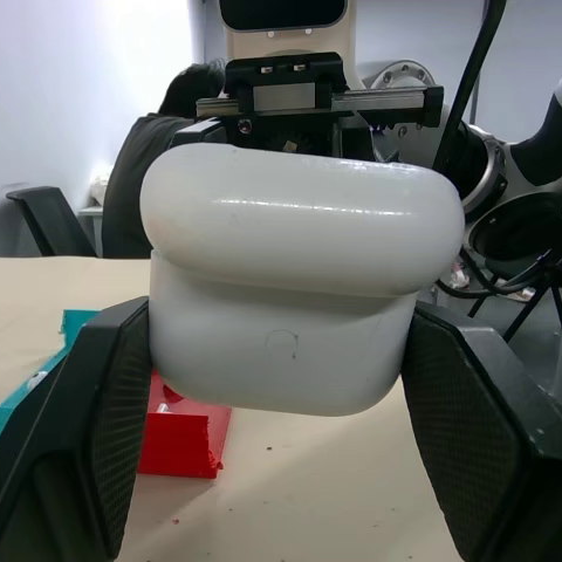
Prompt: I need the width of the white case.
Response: Maybe 5.0 centimetres.

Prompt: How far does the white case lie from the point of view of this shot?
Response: About 8.3 centimetres.

